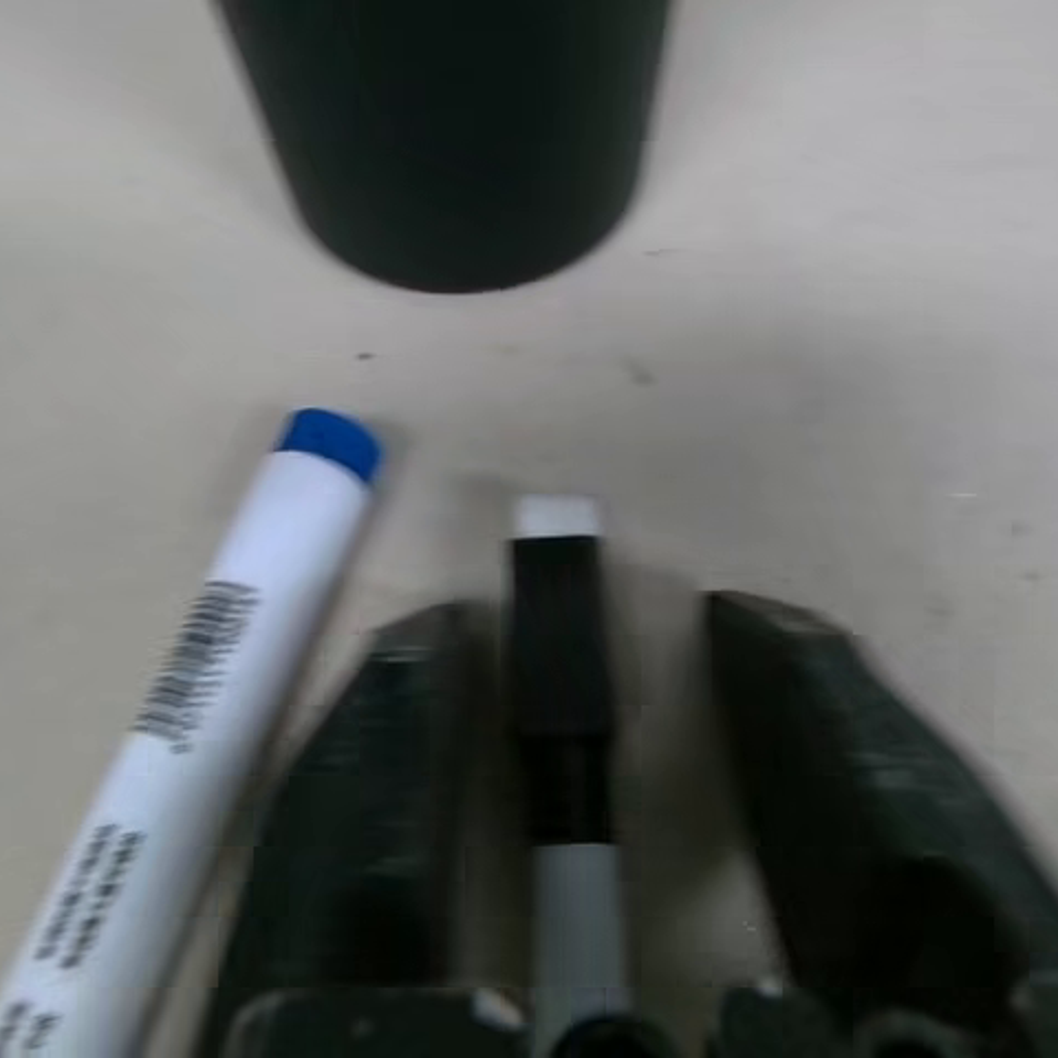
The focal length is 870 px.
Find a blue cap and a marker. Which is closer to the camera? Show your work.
Blue cap: at (316, 430), depth ≈ 12.1 cm
Marker: at (91, 968), depth ≈ 9.0 cm
Comparison: 9.0 < 12.1
Answer: marker
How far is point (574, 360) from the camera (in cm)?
13.9
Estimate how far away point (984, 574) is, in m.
0.119
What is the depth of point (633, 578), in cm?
11.8
